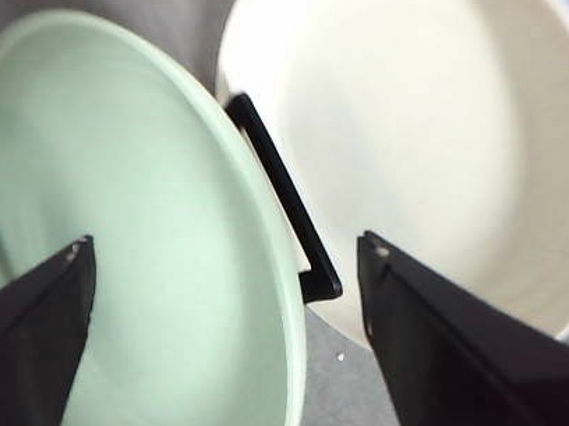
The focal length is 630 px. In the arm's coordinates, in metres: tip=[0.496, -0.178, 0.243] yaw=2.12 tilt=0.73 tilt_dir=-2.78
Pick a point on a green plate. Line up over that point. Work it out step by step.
Green plate: pixel (92, 137)
Spot straight below the gripper: (178, 303)
Gap right in the image ~ -0.037 m
Gap up in the image ~ 0.067 m
Image right, in the arm's axes = (cos(yaw), sin(yaw)) = (cos(2.12), sin(2.12)) = (-0.522, 0.853)
Image up, in the arm's axes = (-sin(yaw), cos(yaw)) = (-0.853, -0.522)
Move = gap right * image right + gap up * image up = -0.037 * (-0.522, 0.853) + 0.067 * (-0.853, -0.522) = (-0.038, -0.067) m
New position = tip + move = (0.496, -0.178) + (-0.038, -0.067) = (0.458, -0.245) m
Length of the move = sqrt((-0.038)**2 + (-0.067)**2) = 0.077 m
Lined up before the move (within 0.02 m)? 0.077 >= 0.02, so no
